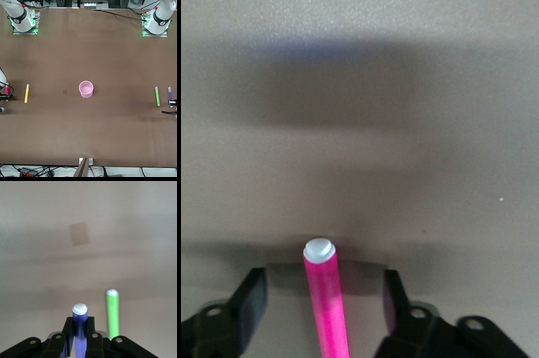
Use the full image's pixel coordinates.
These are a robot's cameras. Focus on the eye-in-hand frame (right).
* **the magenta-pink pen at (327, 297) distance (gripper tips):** 18 mm
